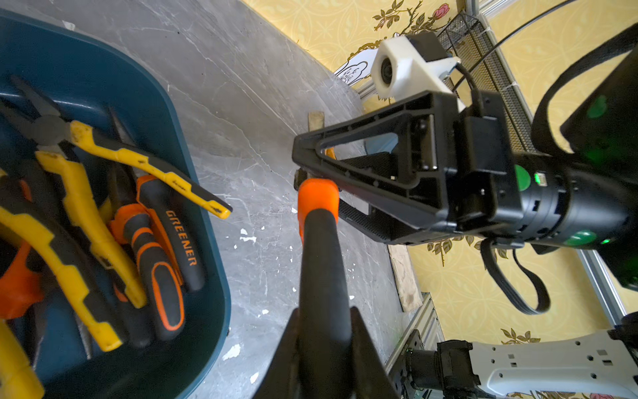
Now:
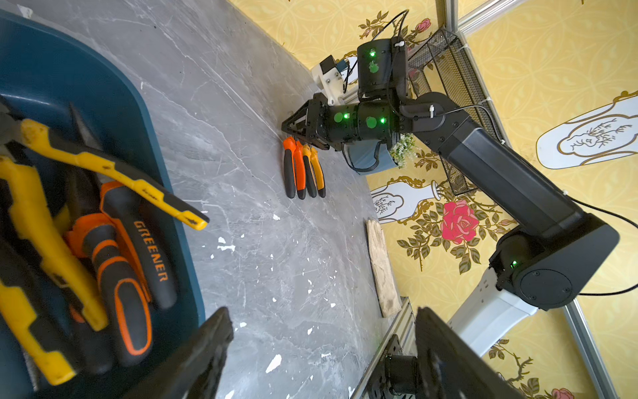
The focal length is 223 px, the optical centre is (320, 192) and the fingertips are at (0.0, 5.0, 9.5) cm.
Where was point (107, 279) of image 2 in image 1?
[145, 262]
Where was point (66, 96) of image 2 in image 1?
[105, 100]
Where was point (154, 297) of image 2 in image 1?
[185, 280]
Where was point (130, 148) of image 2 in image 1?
[160, 147]
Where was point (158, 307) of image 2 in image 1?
[188, 289]
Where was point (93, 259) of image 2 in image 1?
[132, 244]
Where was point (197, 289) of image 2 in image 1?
[223, 275]
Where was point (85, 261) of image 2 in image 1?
[126, 246]
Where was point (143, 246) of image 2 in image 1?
[174, 233]
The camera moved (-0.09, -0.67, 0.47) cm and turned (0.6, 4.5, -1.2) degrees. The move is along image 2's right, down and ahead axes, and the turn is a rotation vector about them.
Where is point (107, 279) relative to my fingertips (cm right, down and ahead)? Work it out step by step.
In image 1: (145, 262)
Lens distortion: small
Without the rotation = (145, 262) rotated by (-0.6, -4.5, 1.2) degrees = (112, 265)
Parallax in y = 265 - 279 = -14 px
Pixels from centre = 265 - 192 = 73 px
Depth = (focal length * move down - pixels from centre * move ahead) / parallax = (223 * (-0.67) - 73 * 0.47) / (-14) = (-149.41 - 34.31) / (-14) = -183.72 / (-14) = 13.1 cm
Right of the camera ~ -12.6 cm
Down from the camera ~ 4.8 cm
Offset = (right, down, depth) - fingertips = (-12.6, 4.8, 13.1) - (0.0, 5.0, 9.5) = (-12.6, -0.2, 3.6) cm
Between the fingers? no
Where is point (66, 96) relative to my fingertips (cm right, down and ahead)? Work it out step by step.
In image 1: (105, 100)
Lens distortion: small
Without the rotation = (105, 100) rotated by (-0.6, -4.5, 1.2) degrees = (72, 90)
Parallax in x = 72 - 66 = 6 px, too small to triangulate
Depth by eye ~ 17.6 cm
Right of the camera ~ -20.1 cm
Down from the camera ~ -7.1 cm
Offset = (right, down, depth) - fingertips = (-20.1, -7.1, 17.6) - (0.0, 5.0, 9.5) = (-20.1, -12.1, 8.1) cm
Between the fingers? no
